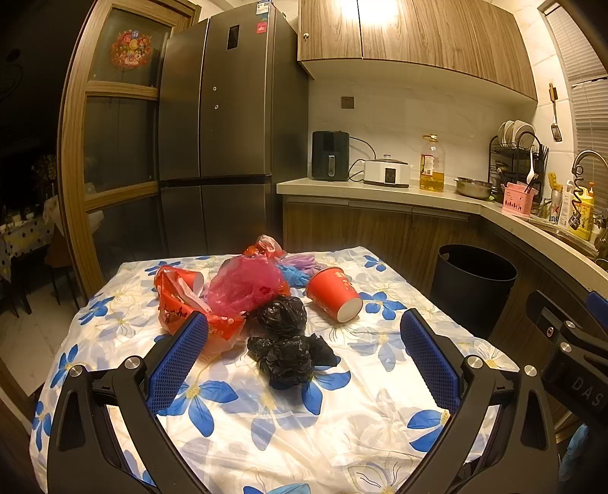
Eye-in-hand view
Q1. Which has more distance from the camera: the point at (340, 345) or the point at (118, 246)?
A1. point at (118, 246)

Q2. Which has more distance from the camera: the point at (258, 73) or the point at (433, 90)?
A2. point at (433, 90)

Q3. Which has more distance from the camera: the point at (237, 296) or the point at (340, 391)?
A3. point at (237, 296)

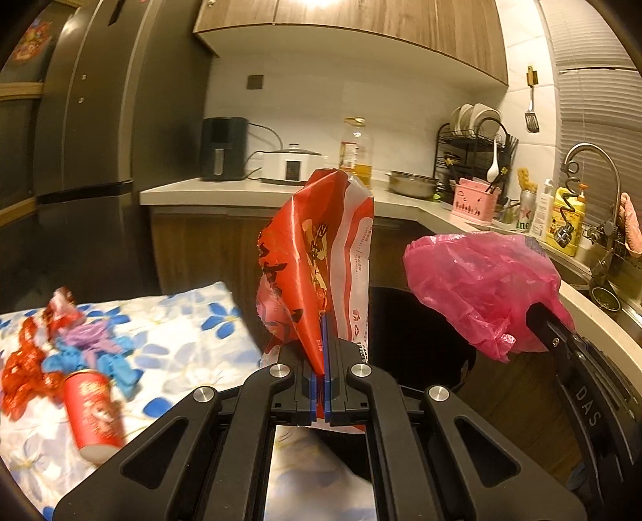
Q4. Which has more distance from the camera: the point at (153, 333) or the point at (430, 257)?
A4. point at (153, 333)

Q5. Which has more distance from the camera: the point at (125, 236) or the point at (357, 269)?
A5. point at (125, 236)

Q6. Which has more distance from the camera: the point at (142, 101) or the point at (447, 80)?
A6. point at (447, 80)

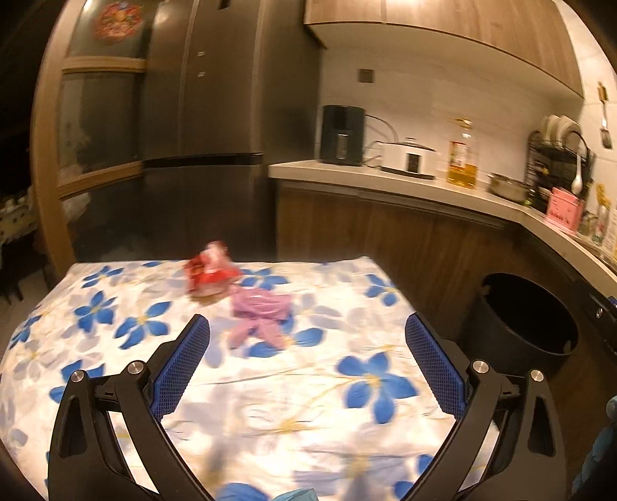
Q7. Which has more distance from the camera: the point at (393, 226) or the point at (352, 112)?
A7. point at (352, 112)

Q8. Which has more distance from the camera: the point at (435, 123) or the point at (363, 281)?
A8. point at (435, 123)

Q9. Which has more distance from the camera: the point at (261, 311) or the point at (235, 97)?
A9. point at (235, 97)

